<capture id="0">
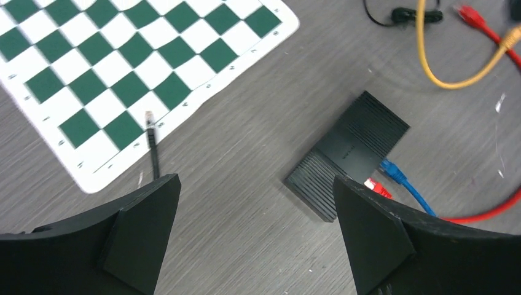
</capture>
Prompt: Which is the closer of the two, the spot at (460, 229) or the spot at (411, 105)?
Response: The spot at (460, 229)

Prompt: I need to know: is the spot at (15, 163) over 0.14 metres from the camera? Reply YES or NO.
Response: YES

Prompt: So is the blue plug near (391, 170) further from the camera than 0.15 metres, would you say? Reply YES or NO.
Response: YES

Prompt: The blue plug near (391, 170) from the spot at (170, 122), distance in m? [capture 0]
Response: Approximately 0.257 metres

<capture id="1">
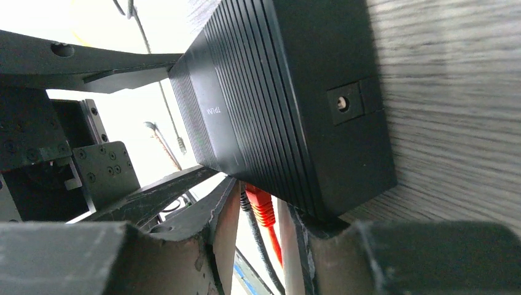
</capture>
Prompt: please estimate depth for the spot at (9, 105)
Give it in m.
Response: Approximately 0.124 metres

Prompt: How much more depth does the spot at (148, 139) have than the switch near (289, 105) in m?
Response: Approximately 0.626 metres

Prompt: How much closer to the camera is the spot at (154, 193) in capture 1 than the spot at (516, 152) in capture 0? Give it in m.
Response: 0.161 metres

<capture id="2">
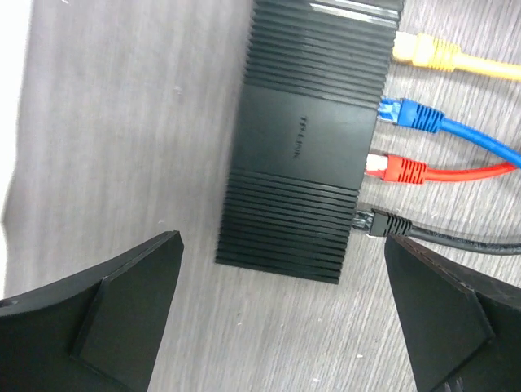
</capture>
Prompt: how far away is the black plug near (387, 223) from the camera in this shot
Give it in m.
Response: Approximately 0.179 metres

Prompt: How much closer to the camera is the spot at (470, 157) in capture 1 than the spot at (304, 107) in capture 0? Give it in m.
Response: 0.261 metres

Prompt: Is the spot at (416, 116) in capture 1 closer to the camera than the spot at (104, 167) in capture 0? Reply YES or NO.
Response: YES

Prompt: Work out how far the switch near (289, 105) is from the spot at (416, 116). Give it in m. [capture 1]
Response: Approximately 0.033 metres

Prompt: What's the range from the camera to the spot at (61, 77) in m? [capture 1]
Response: Approximately 0.135 metres

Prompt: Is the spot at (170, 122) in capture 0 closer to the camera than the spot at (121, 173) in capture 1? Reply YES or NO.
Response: NO

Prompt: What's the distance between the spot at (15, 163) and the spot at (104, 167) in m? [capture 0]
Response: Approximately 0.103 metres

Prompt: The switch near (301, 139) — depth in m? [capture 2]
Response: Approximately 0.163 metres

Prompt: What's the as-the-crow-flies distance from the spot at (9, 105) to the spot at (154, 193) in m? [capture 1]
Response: Approximately 0.079 metres

